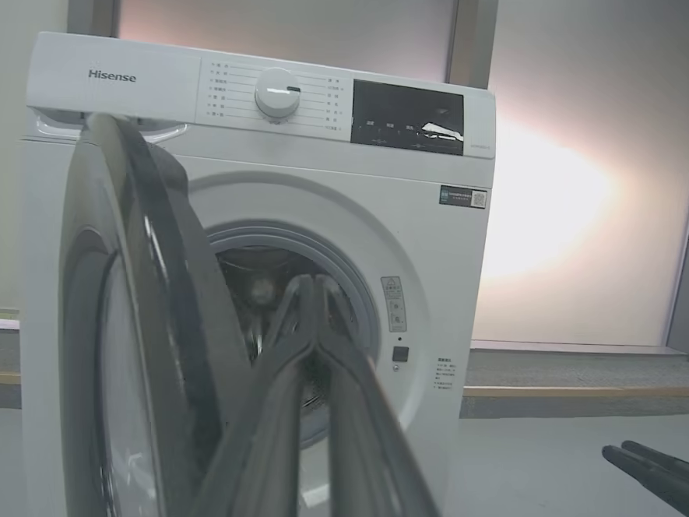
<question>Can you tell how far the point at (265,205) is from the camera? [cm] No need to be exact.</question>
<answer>48 cm.</answer>
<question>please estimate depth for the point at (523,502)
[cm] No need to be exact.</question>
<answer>95 cm.</answer>
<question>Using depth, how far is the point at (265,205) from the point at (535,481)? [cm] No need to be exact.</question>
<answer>102 cm.</answer>
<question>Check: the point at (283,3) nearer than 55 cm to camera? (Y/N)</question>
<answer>N.</answer>
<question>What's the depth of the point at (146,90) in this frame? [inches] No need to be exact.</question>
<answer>17 in.</answer>
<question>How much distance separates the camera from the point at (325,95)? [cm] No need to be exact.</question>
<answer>46 cm.</answer>
